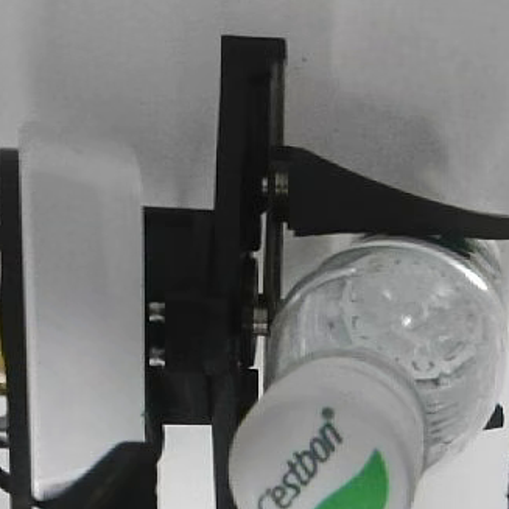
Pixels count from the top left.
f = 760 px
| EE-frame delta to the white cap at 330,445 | 0.0 in to the left, 0.3 in up, 0.0 in forward. |
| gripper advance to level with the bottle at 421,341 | 2.3 in. |
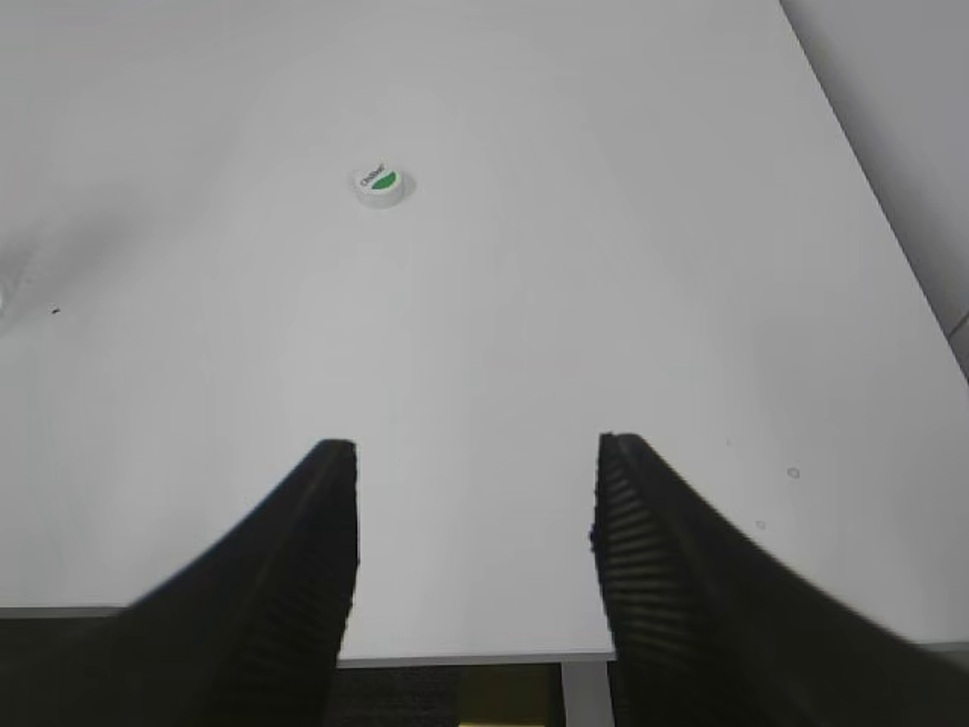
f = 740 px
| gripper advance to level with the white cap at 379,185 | 14.4 in. |
